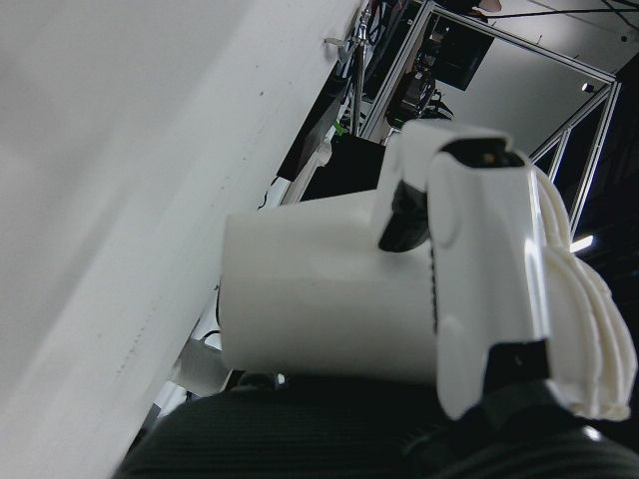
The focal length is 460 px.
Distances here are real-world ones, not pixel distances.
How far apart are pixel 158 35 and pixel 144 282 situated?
0.167 m

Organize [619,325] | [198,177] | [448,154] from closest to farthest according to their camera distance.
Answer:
[448,154], [619,325], [198,177]

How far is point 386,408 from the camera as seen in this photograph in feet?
0.325

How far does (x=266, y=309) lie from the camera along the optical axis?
12.2cm

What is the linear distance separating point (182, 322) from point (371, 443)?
1.249ft

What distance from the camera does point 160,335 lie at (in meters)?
0.392

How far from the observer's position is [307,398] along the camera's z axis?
9.6 centimetres

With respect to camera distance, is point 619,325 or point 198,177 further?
point 198,177

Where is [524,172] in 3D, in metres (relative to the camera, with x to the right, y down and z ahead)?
(0.034, -0.012, 0.078)

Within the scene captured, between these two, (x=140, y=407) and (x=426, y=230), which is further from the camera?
(x=140, y=407)

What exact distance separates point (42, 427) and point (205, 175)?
0.190 meters

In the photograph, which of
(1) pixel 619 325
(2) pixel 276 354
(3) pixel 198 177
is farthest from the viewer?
(3) pixel 198 177

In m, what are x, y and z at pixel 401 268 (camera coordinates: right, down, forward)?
(0.020, 0.007, 0.117)

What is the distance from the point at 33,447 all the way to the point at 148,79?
0.726 feet

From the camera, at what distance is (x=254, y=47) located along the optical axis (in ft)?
1.069

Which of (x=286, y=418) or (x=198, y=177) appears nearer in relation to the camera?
(x=286, y=418)

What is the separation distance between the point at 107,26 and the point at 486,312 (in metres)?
0.183

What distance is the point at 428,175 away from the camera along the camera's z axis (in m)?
0.086

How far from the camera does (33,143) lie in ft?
0.568

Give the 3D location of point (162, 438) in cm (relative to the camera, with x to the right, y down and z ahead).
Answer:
(-2.8, 3.5, 8.2)

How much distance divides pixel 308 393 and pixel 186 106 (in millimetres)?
217

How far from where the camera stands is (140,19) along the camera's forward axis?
199mm

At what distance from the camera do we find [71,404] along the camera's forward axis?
0.959 ft
